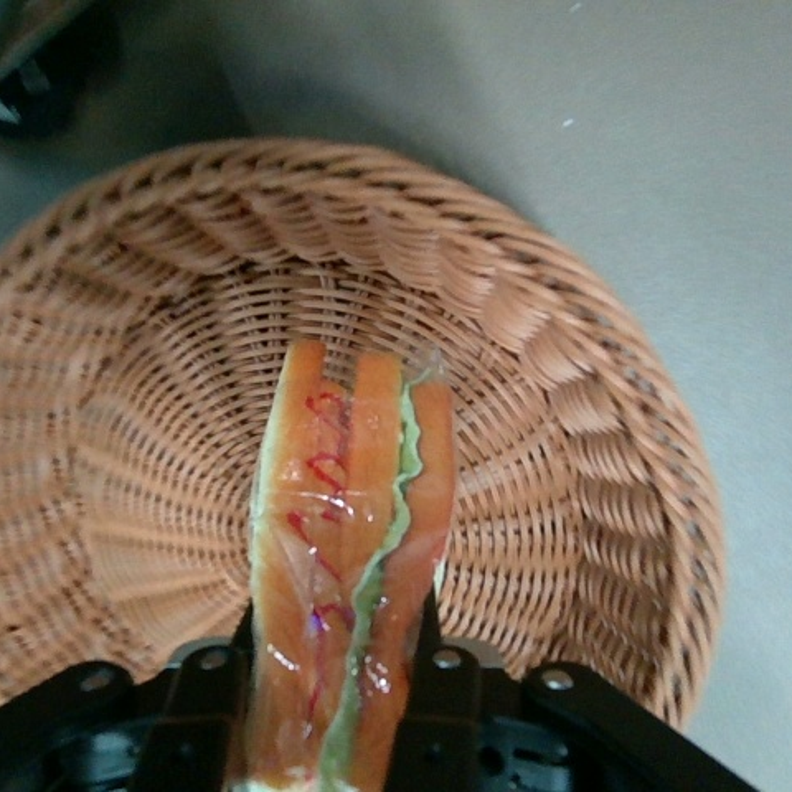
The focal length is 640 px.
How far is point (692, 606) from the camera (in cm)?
20.2
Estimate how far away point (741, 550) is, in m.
0.26
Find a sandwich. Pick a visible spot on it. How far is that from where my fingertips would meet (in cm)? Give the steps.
Where the fingertips would meet: at (349, 609), depth ~ 16.3 cm
Sandwich: at (344, 561), depth ~ 12.5 cm
Forward = object depth - fingertip depth = 12.5 - 16.3 = -3.8 cm
Right of the fingertips ~ 0.2 cm
Down from the fingertips ~ -2.2 cm
Distance = sqrt(forward**2 + right**2 + down**2) = sqrt((-3.8)**2 + 0.2**2 + (-2.2)**2) = 4.4 cm
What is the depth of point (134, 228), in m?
0.21
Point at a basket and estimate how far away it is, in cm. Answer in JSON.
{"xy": [80, 495], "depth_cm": 28.2}
